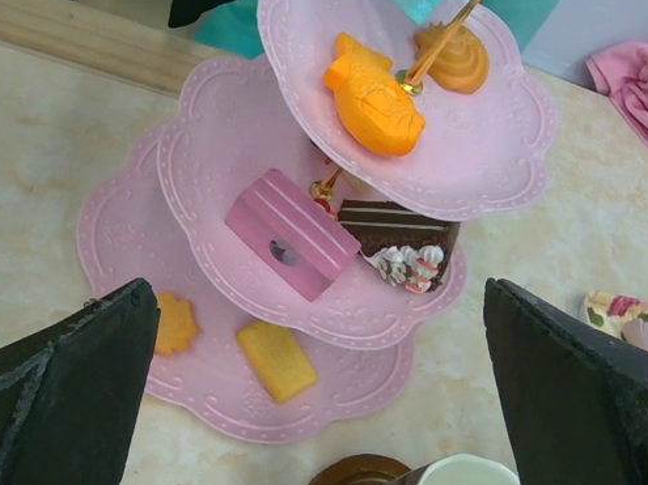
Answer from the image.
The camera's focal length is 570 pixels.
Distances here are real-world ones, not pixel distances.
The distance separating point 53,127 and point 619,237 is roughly 0.564 m.
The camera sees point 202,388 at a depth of 0.359 m.
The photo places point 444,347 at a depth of 0.453 m.
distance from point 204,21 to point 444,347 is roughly 0.360 m
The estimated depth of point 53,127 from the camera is 0.418 m.
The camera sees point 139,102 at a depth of 0.458 m.
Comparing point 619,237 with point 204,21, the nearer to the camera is point 204,21.
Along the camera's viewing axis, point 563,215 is 0.594 m out.
